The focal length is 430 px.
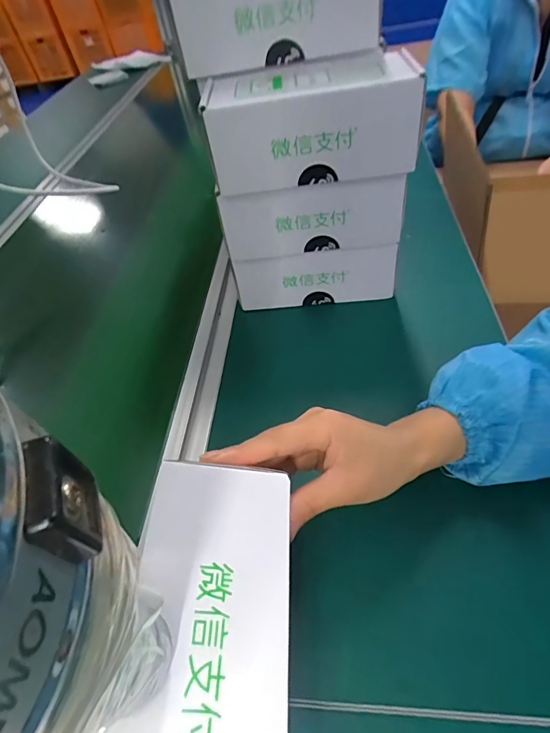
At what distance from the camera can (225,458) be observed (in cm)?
25.5

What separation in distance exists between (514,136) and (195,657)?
134.2cm

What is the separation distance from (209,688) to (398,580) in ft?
0.572

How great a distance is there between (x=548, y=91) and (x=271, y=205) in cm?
86.0

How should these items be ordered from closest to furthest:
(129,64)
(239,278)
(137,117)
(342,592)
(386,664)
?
(386,664) → (342,592) → (239,278) → (137,117) → (129,64)

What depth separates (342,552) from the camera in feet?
1.060

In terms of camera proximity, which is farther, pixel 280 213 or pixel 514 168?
pixel 514 168

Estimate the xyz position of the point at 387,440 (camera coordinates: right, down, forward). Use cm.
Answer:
(7.8, 5.2, 30.0)

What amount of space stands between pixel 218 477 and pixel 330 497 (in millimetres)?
77

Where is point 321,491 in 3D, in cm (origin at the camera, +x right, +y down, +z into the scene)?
(3.0, 7.9, 27.4)

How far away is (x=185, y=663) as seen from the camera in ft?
0.619

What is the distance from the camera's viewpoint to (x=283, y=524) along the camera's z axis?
23.6 cm

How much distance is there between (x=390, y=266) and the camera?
1.608ft

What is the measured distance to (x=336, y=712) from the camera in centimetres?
26.1

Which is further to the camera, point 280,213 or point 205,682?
point 280,213

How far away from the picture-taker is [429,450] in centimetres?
31.0

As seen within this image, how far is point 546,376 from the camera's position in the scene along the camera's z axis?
0.317 meters

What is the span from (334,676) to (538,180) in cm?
77.2

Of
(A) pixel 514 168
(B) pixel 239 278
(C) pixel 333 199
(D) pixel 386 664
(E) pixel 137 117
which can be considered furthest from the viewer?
(A) pixel 514 168

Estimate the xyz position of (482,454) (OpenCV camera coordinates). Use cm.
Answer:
(15.7, 6.6, 32.5)

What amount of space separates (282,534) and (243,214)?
0.320 m

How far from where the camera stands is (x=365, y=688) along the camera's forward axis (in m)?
0.268

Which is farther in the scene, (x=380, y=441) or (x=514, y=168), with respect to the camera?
(x=514, y=168)
